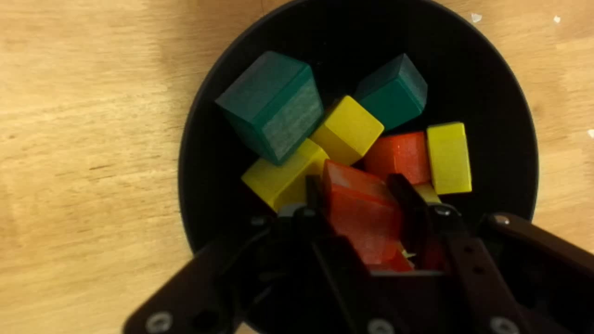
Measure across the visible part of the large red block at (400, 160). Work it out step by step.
Physical size ≈ 3.5 cm
Edges: (365, 166), (427, 156)
Apparent size = √((427 - 365)² + (166 - 156)²) = 63 px
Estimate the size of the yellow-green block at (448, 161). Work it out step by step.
Physical size ≈ 3.7 cm
Edges: (444, 124), (453, 193)
Apparent size = √((453 - 444)² + (193 - 124)²) = 70 px
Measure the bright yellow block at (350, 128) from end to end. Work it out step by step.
Physical size ≈ 3.1 cm
Edges: (328, 155), (366, 111)
Apparent size = √((366 - 328)² + (155 - 111)²) = 58 px
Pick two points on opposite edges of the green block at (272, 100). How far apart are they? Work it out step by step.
Physical size ≈ 4.5 cm
Edges: (244, 72), (308, 136)
Apparent size = √((308 - 244)² + (136 - 72)²) = 91 px
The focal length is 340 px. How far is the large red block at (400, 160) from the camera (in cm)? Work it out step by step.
Depth = focal length · physical size / apparent size = 340 · 3.5 / 63 = 18.9 cm
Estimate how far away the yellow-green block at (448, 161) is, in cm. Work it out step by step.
Depth = focal length · physical size / apparent size = 340 · 3.7 / 70 = 18.0 cm
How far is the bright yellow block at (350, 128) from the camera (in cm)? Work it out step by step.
Depth = focal length · physical size / apparent size = 340 · 3.1 / 58 = 18.2 cm
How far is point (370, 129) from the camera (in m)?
0.181
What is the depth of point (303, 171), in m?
0.176
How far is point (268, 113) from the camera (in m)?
0.152
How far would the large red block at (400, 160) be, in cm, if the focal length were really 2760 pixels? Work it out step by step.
Depth = focal length · physical size / apparent size = 2760 · 3.5 / 63 = 153.3 cm
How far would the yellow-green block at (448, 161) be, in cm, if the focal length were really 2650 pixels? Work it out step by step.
Depth = focal length · physical size / apparent size = 2650 · 3.7 / 70 = 140.1 cm
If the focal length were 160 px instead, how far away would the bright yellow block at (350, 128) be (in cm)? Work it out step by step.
Depth = focal length · physical size / apparent size = 160 · 3.1 / 58 = 8.6 cm
